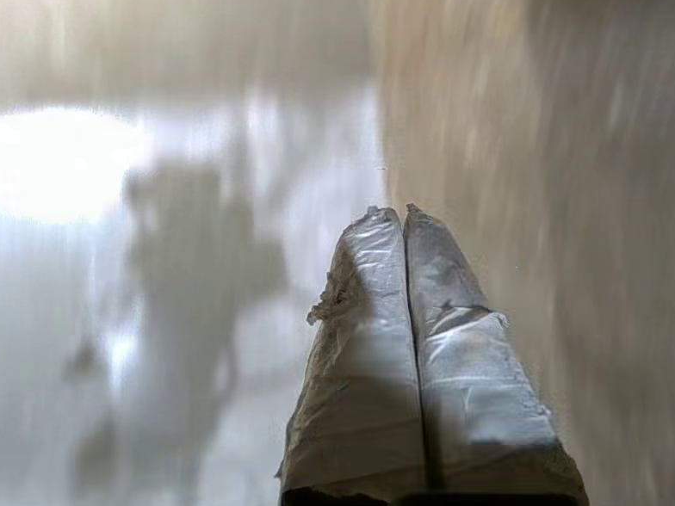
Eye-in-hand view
Camera-to-pixel <188, 216> range? Tell me briefly.
In camera coordinates, pixel <188, 216> has a depth of 45.8 cm.
Range to pixel <110, 182>? Tell me briefly.
In this image, the depth of pixel <110, 182> is roughly 43.2 cm.
How far does pixel <110, 182> sit from pixel <80, 502>? Tell me briefly.
The 3D distance between pixel <80, 502> and pixel <110, 182> comes to 26.5 cm.
From the camera's point of view, which is nearer: pixel <218, 274> or pixel <87, 22>? Tell me briefly.
Between pixel <218, 274> and pixel <87, 22>, the one closer to the camera is pixel <87, 22>.
depth of pixel <200, 63>
Tell me briefly.
The distance from the camera to pixel <200, 63> is 44.6 cm.
How far from the camera would you say pixel <80, 502> is? Tell me briefly.
Relative to the camera, pixel <80, 502> sits at a depth of 45.8 cm.
How far is pixel <67, 225> from where the picture was taken? Tell me briefly.
From the lens, pixel <67, 225> is about 42.5 cm away.
